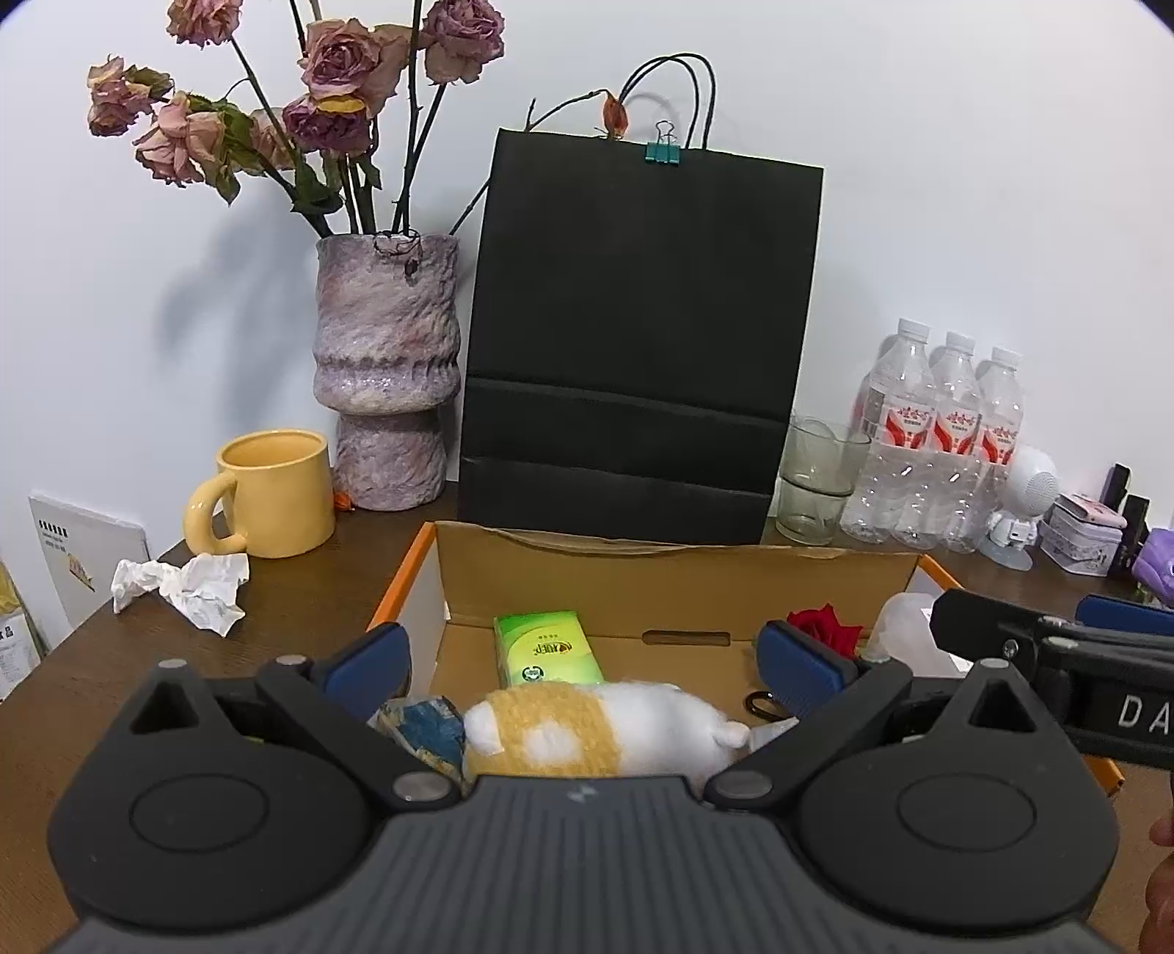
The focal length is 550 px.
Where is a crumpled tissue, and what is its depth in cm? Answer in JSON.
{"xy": [188, 584], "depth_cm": 29.7}
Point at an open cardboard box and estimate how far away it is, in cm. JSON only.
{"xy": [661, 580], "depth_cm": 32.2}
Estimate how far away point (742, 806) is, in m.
0.055
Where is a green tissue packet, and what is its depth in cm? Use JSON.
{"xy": [547, 650], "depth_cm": 28.7}
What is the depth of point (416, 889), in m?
0.041
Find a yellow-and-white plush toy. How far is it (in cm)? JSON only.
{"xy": [595, 727], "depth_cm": 19.8}
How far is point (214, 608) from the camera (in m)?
0.283
